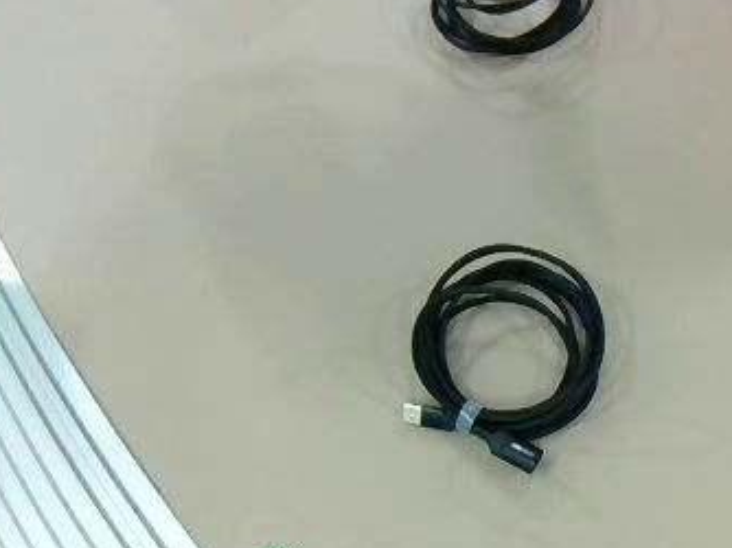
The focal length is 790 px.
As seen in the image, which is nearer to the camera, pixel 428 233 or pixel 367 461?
pixel 367 461

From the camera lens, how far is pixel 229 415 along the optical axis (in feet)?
1.81

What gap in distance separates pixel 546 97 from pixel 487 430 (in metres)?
0.26

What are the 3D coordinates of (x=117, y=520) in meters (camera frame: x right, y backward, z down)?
(-0.237, -0.700, 0.221)

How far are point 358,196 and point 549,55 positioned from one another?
0.19 m

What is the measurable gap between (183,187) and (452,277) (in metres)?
0.24

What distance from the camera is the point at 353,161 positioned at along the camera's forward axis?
607 millimetres

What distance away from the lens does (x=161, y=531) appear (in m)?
0.69

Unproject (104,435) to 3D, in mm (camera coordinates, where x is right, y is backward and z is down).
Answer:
(-256, -736, 148)

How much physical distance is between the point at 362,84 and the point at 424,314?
21.4 centimetres

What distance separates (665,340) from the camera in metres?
0.50

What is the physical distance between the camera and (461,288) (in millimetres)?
525

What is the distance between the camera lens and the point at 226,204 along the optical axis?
0.62 m

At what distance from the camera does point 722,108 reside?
552mm

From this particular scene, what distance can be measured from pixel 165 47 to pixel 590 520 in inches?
21.44

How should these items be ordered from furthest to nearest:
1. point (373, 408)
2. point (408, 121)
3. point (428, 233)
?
point (408, 121)
point (428, 233)
point (373, 408)

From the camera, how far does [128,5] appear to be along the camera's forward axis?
0.75 m

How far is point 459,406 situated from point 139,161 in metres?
0.35

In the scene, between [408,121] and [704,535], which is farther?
[408,121]

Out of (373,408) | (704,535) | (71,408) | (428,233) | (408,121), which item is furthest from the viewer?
(71,408)

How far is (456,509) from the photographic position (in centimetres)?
48.9

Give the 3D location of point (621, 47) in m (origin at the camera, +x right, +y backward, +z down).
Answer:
(0.195, -0.594, -0.183)

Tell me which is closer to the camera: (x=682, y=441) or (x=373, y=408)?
(x=682, y=441)
